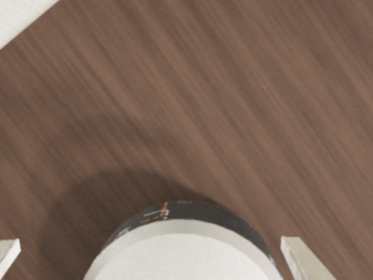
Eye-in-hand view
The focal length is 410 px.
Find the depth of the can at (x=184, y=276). approx. 150 millimeters
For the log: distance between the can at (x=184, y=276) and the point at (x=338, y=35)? approx. 115 millimeters
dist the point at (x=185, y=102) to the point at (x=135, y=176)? approx. 40 millimeters
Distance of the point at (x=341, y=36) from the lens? approx. 171 millimeters
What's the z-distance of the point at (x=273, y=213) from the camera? approx. 181 millimeters
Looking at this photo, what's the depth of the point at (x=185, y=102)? approx. 177 millimeters
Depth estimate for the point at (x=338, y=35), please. approx. 171 millimeters
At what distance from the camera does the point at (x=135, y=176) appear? approx. 182 millimeters
